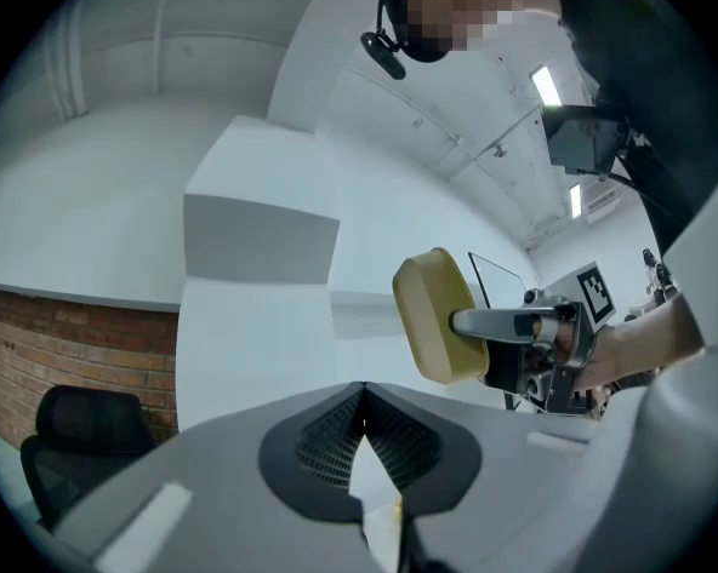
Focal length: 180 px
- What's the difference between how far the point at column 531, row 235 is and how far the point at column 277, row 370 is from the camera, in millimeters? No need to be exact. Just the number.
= 2565
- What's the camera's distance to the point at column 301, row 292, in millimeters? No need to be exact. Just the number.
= 528
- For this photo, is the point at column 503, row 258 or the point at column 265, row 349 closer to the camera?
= point at column 265, row 349
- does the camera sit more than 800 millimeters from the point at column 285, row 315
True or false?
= false
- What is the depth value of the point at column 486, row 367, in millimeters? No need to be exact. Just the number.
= 159
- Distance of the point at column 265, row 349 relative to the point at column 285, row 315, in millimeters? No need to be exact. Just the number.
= 105
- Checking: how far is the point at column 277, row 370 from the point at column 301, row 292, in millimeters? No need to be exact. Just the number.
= 226
